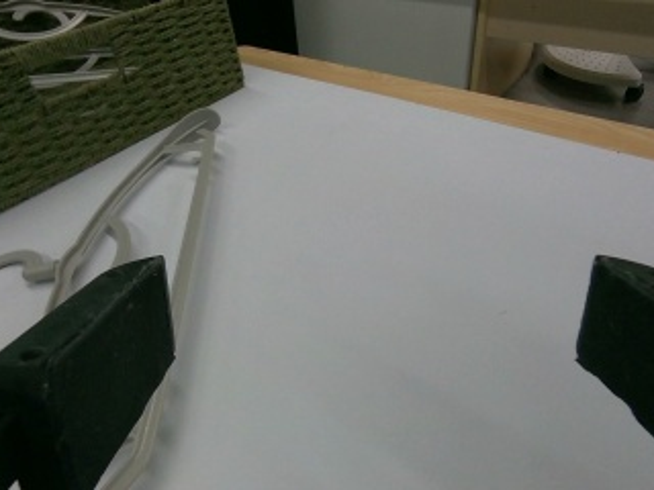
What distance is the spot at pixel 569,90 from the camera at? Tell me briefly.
172.6 centimeters.

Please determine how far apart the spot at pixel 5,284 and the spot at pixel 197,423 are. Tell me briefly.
Roughly 20.8 centimeters.

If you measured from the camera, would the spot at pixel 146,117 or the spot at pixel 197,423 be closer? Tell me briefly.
The spot at pixel 197,423, I think.

